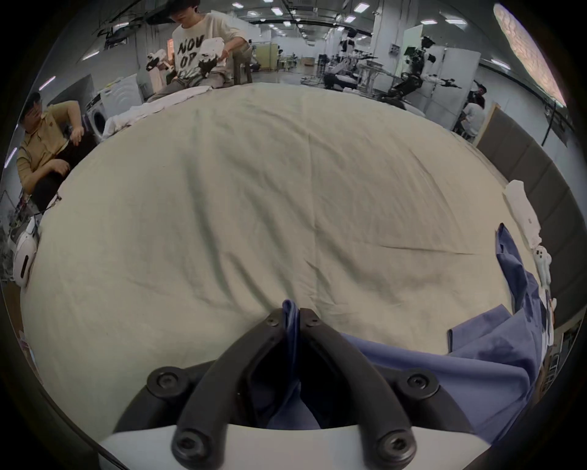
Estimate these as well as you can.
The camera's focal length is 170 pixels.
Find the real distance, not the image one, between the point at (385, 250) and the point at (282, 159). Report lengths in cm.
15.1
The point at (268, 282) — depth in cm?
11.5
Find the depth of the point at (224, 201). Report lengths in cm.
15.2
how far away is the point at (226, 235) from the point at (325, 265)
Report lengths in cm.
8.1
